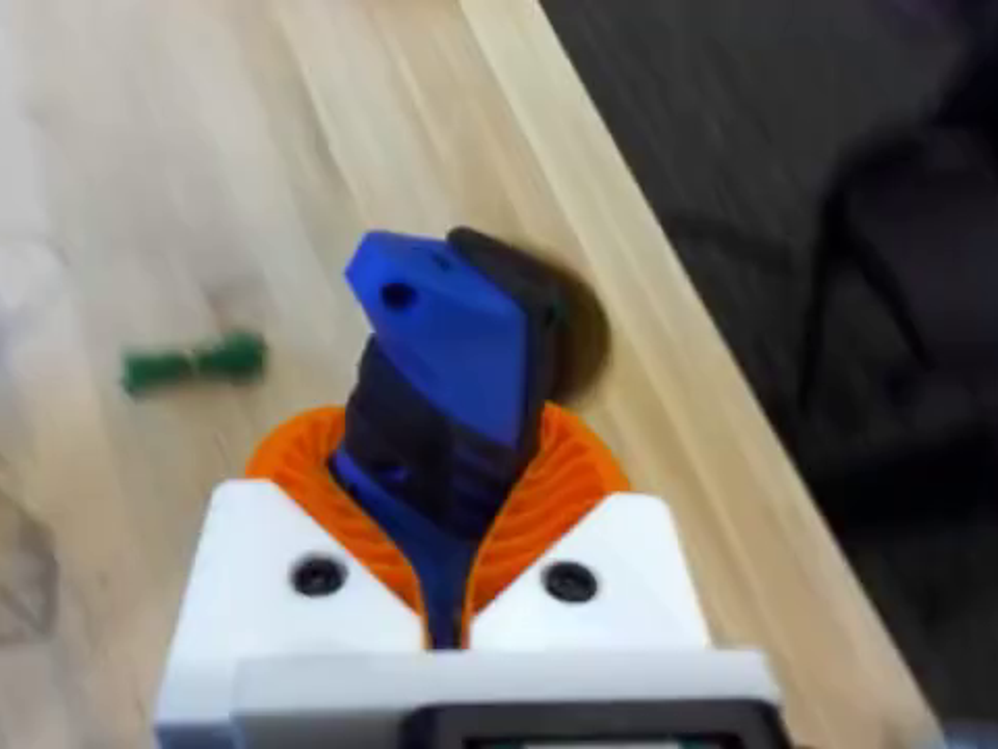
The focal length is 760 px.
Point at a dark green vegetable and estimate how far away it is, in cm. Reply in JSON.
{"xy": [192, 365], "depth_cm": 53.6}
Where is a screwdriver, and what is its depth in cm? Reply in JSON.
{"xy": [443, 375], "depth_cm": 15.7}
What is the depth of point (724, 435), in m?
0.639
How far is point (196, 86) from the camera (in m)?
0.635
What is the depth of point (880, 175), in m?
1.091
